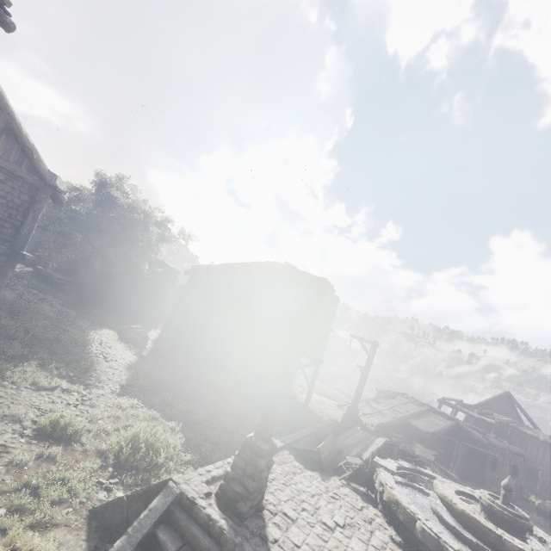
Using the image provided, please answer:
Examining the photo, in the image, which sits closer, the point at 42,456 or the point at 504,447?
the point at 42,456

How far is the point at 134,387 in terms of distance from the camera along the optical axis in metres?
12.6

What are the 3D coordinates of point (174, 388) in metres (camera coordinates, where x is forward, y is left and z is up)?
(14.95, 5.49, -6.14)

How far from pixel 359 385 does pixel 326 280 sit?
10256 mm

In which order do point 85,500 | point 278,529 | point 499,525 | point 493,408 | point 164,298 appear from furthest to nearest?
point 493,408 > point 164,298 > point 499,525 > point 85,500 > point 278,529

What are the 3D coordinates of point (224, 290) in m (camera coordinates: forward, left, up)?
(22.98, 4.27, -1.26)

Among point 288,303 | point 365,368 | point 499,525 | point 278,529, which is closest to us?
point 278,529

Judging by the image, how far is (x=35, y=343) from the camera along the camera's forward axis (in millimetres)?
11758

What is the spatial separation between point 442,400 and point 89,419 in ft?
128

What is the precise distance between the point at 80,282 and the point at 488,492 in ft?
110

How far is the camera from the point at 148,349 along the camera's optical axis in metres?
19.0

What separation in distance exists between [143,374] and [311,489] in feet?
32.4

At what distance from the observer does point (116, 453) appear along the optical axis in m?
7.68

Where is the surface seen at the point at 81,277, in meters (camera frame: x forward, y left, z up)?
(28.50, 20.08, -0.22)

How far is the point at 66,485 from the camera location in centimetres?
600

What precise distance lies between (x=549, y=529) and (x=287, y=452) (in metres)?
21.1

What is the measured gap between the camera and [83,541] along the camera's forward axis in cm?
508

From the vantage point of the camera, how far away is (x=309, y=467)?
8.20m

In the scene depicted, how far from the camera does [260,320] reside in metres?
21.4

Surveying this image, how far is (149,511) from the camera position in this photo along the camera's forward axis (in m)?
4.70

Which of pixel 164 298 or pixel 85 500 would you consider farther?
pixel 164 298

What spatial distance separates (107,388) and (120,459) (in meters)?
4.91
